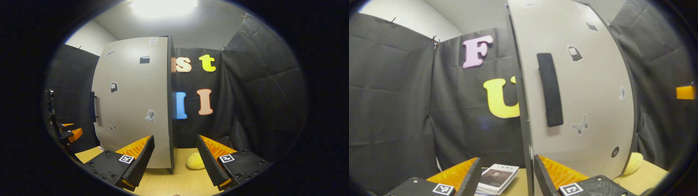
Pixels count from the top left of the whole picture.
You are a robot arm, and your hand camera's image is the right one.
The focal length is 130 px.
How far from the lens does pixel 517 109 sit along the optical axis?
2.954 ft

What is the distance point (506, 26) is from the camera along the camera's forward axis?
1067 millimetres

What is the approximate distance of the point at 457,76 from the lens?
3.208 ft

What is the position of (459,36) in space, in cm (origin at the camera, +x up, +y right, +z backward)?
(76.6, -66.3, -106.3)

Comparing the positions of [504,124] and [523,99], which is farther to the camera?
[504,124]

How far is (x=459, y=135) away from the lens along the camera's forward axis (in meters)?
0.891

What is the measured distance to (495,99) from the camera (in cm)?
93.0

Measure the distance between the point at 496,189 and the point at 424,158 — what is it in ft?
2.234

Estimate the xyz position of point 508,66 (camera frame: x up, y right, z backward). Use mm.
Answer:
(291, -115, -982)

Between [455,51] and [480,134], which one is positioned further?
[455,51]

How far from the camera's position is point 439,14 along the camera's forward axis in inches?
56.86

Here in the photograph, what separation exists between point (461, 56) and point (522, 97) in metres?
0.974

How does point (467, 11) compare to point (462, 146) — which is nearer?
point (462, 146)

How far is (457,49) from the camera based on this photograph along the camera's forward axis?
40.28 inches

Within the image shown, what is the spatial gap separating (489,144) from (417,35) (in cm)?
139.5

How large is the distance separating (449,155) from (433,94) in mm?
645

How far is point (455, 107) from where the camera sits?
0.923 metres
